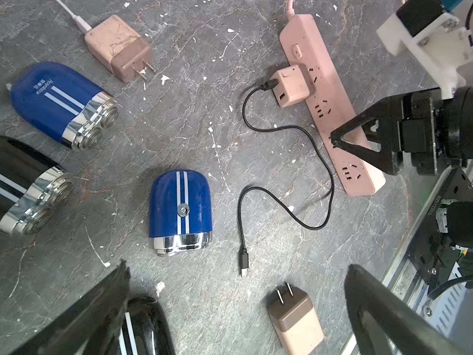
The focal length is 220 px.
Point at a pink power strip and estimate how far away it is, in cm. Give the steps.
Location: (329, 103)
Endpoints: (290, 18), (369, 194)
Apparent size = √((369 - 290)² + (194 - 18)²) = 193 px
True size ≈ 23.0 cm
Distance = focal length · true size / apparent size = 220 · 23.0 / 193 = 26.2 cm
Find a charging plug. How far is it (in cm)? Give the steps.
Location: (116, 44)
Endpoints: (106, 67), (137, 33)
Apparent size = √((137 - 106)² + (67 - 33)²) = 46 px
True size ≈ 4.4 cm
Distance = focal length · true size / apparent size = 220 · 4.4 / 46 = 21.0 cm
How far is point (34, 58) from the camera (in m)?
0.206
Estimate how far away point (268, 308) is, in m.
0.232
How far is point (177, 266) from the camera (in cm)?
21.1
